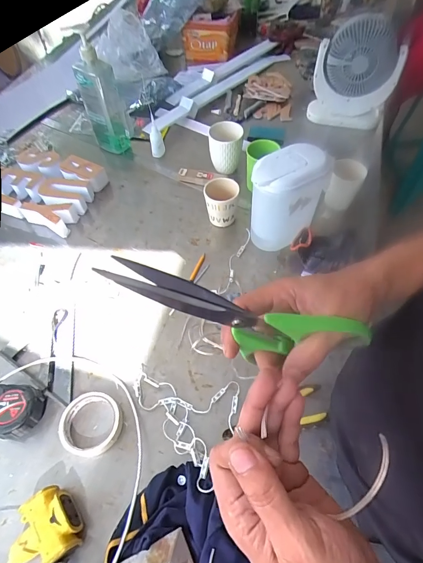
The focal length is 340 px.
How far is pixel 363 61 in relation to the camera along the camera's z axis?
84.6 cm

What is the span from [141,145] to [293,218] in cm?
58.4

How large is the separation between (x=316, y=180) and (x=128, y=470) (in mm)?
570

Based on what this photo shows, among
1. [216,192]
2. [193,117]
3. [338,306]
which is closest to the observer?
[338,306]

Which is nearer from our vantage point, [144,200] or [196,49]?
[144,200]

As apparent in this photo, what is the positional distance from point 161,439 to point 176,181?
63.8 centimetres

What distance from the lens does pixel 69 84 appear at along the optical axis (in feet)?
3.699

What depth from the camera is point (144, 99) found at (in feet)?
3.556

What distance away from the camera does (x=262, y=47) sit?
1249 mm

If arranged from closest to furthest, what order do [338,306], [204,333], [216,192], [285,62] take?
[338,306], [204,333], [216,192], [285,62]

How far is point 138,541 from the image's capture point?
1.387 ft

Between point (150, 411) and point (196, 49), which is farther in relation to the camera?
point (196, 49)

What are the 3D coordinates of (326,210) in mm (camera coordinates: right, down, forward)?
(264, -164, 775)

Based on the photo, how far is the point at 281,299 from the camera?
0.919 feet

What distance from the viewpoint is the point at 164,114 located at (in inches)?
44.18

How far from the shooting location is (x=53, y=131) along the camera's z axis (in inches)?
42.13

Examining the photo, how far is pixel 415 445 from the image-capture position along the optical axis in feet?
0.969

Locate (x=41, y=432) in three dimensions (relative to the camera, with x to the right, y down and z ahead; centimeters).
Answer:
(-27.6, 24.5, 54.8)

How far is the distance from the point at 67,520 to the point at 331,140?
109.6 centimetres

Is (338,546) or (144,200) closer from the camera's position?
(338,546)

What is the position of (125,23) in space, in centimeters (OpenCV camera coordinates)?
(-32.7, -98.1, 127.9)

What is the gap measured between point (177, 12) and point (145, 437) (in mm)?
1446

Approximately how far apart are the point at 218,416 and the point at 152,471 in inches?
4.91
